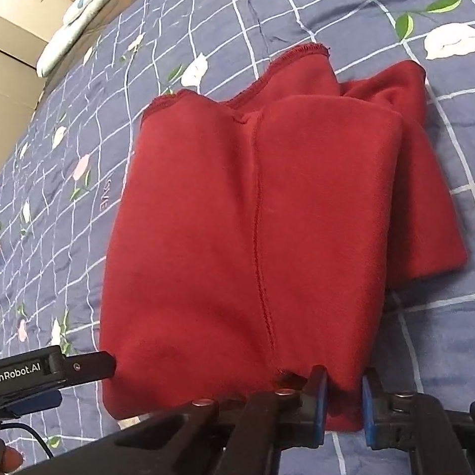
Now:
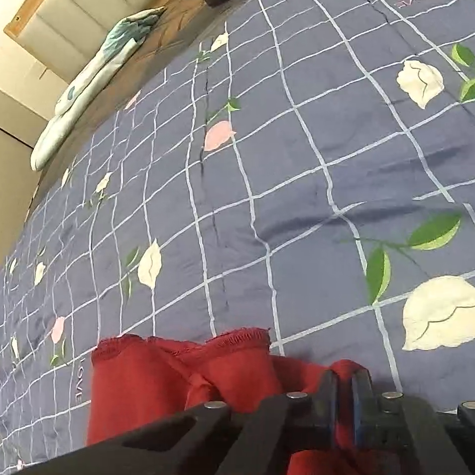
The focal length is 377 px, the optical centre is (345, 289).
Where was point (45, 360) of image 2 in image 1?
[63, 202]
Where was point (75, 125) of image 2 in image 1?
[86, 28]
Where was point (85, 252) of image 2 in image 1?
[119, 89]
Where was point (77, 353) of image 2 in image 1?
[103, 174]
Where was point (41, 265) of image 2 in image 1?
[62, 128]
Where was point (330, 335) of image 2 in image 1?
[368, 64]
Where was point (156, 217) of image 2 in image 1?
[202, 39]
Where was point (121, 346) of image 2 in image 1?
[180, 96]
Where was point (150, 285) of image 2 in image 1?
[195, 84]
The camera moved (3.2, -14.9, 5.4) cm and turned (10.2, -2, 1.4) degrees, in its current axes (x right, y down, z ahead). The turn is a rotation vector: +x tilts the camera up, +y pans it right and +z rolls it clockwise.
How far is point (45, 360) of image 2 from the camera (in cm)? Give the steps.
Match in image 1: (63, 202)
Lens distortion: too large to triangulate
Estimated depth ≈ 42.7 cm
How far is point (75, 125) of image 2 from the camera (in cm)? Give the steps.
Match in image 1: (86, 28)
Lens distortion: too large to triangulate
Estimated depth ≈ 90.2 cm
